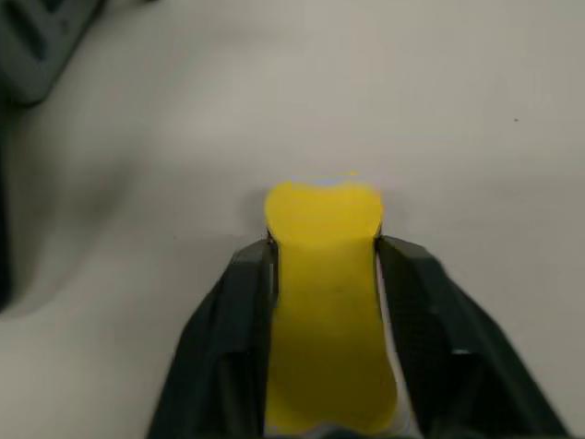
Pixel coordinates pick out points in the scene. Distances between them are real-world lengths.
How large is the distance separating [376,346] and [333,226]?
3.3cm

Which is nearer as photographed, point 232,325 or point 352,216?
point 232,325

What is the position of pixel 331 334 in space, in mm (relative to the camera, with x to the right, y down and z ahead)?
(10, 28, 89)

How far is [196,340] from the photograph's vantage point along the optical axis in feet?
0.21

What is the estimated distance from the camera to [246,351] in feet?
0.20

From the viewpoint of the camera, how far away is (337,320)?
0.298 ft

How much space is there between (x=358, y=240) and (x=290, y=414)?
4.6cm

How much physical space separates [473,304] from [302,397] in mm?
43

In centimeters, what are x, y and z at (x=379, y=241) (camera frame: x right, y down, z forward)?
(2.4, 0.6, 10.1)

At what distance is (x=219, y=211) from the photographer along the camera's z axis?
118 mm

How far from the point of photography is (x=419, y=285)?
73 mm

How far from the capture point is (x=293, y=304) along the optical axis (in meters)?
0.09

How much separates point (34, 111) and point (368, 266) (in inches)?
5.00

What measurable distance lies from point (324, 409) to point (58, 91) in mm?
140

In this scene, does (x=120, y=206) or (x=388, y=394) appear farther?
(x=120, y=206)

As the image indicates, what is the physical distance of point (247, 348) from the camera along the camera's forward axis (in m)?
0.06

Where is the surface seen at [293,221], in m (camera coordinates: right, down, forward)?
(0.000, 0.001, 0.101)

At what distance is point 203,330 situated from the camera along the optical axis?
0.07 m

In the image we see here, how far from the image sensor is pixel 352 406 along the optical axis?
0.08 meters
